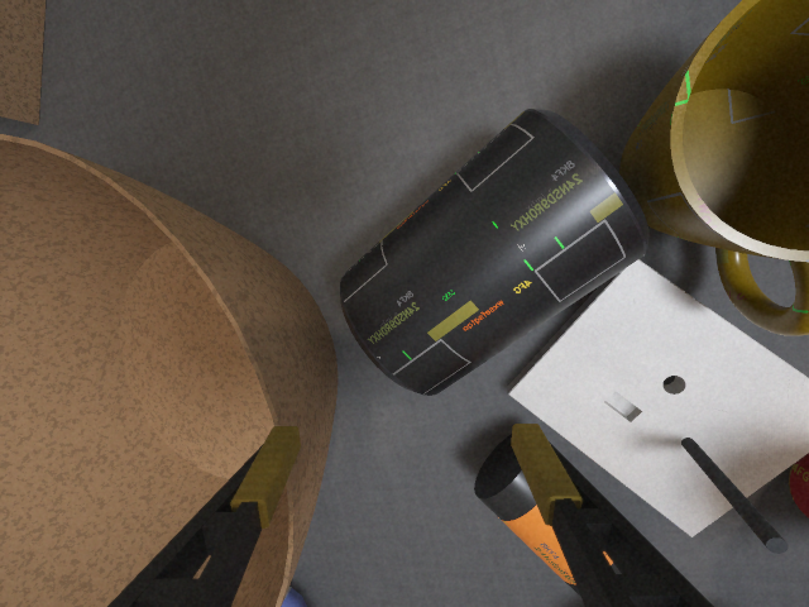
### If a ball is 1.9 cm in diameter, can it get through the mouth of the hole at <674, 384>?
No.

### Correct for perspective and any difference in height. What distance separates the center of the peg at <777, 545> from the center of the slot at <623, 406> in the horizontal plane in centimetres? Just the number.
3.3

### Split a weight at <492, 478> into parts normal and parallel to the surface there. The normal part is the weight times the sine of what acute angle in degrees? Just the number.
0

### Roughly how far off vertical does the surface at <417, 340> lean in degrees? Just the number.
77

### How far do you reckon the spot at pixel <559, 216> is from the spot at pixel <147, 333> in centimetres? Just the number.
28.3

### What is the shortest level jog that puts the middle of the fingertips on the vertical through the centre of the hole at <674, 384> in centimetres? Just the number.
10.6

